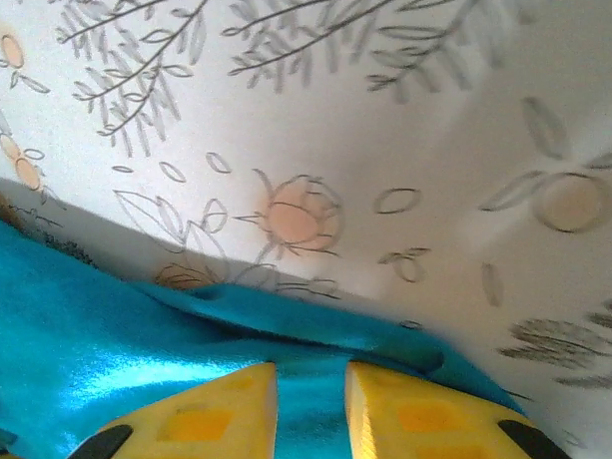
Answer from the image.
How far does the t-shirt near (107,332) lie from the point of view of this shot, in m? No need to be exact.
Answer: 0.11 metres, roughly.
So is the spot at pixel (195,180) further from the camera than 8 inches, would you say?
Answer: Nope
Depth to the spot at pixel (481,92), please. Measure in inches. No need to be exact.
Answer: 2 inches.
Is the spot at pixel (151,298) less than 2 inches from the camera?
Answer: Nope
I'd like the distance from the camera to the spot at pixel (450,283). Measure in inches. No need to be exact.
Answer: Approximately 3 inches.
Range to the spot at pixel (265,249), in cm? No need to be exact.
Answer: Roughly 9 centimetres.
